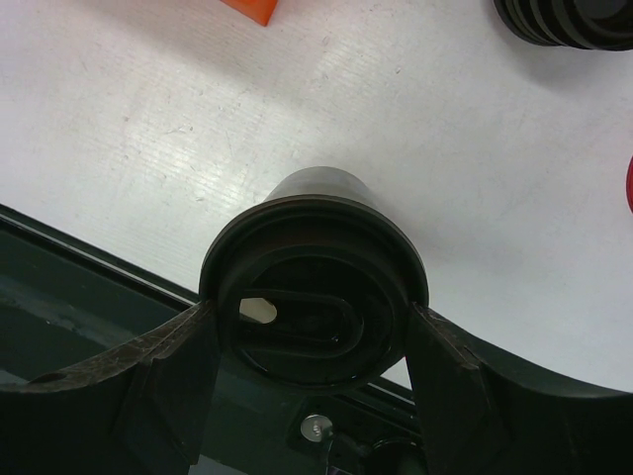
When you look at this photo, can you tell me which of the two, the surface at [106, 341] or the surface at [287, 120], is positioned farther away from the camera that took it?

the surface at [106, 341]

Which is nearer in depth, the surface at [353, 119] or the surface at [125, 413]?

the surface at [125, 413]

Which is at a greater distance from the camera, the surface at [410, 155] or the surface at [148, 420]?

the surface at [410, 155]

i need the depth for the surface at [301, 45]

10.3 inches

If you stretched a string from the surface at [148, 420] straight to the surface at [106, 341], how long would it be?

12.1 inches

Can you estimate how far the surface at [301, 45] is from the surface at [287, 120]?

2.0 inches

